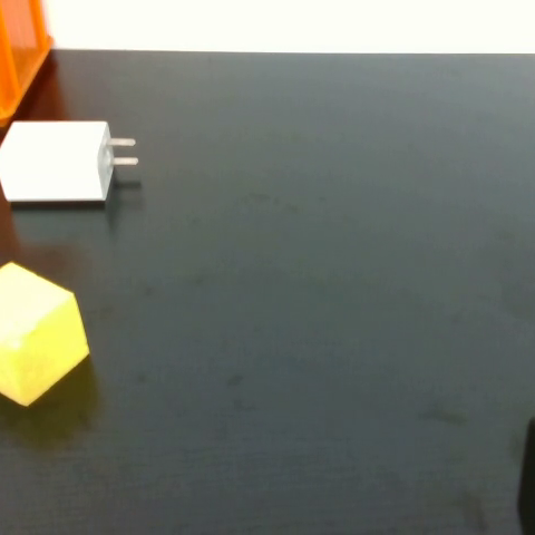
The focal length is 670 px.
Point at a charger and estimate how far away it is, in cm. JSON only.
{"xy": [48, 161], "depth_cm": 35.9}
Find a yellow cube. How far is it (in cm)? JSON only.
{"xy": [16, 323], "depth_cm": 25.6}
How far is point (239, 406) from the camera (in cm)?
27.3
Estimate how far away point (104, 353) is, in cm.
29.2
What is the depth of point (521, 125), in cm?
46.3
